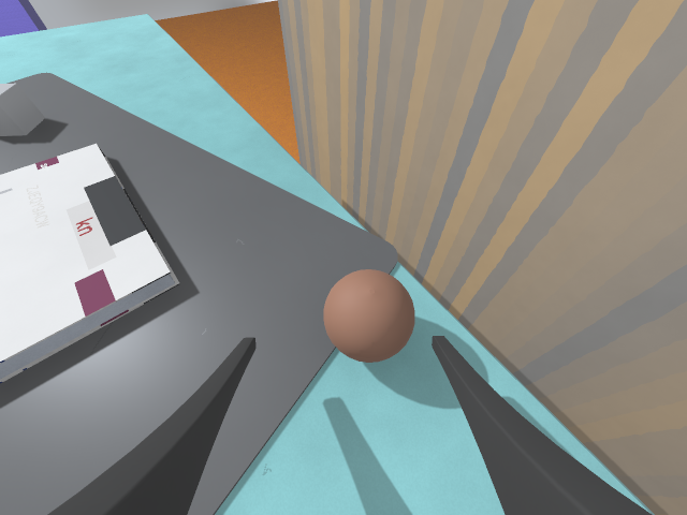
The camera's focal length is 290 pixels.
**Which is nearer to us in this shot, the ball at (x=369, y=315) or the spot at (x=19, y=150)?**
The ball at (x=369, y=315) is nearer the lens.

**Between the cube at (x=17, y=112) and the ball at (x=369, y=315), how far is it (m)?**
It comes to 0.375 m.

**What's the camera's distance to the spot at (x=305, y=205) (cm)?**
About 21.6 cm from the camera.

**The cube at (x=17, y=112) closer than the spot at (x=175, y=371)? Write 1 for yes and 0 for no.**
0

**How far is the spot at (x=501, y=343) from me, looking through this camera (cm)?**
53.8 cm.

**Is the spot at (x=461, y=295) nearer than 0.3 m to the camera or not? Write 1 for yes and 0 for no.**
0

